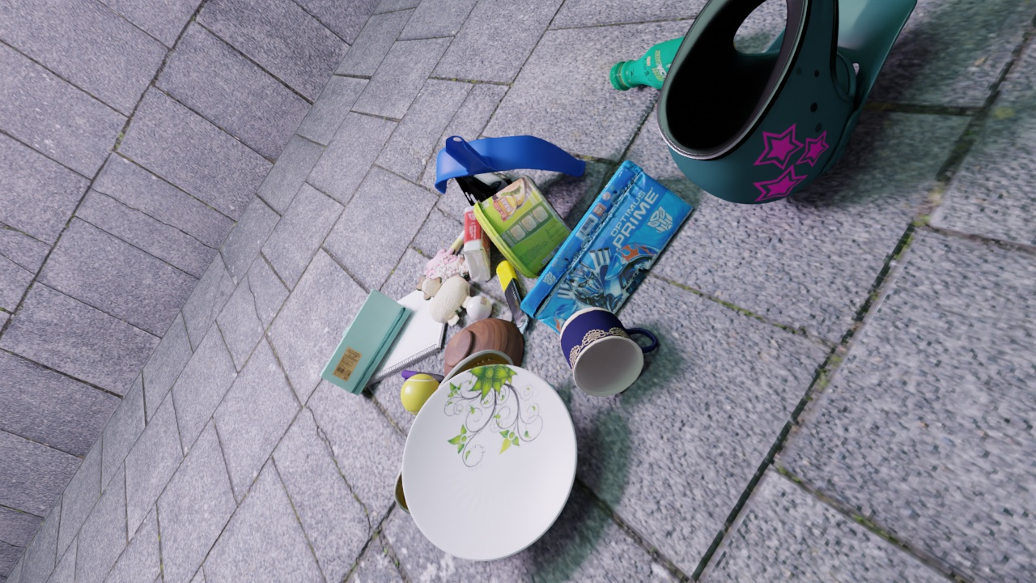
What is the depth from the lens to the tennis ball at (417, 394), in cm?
116.5
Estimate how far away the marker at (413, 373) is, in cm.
123.9
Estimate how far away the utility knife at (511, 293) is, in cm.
115.1
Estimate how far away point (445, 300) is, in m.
1.239
